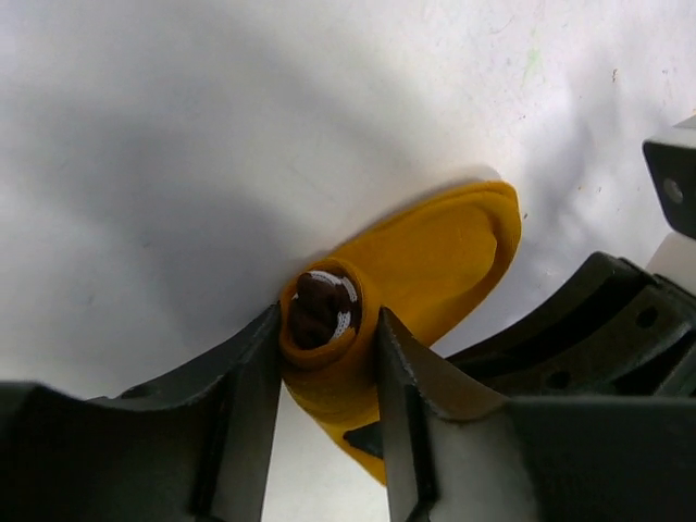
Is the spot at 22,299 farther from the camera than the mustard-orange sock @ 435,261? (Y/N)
N
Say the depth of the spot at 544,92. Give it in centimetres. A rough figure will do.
18 cm
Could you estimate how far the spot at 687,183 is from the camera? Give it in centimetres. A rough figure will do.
15 cm
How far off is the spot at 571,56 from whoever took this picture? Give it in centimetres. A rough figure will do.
18 cm
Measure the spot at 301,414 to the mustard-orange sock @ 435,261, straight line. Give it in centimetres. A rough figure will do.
9 cm
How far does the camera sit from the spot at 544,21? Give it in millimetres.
158 mm
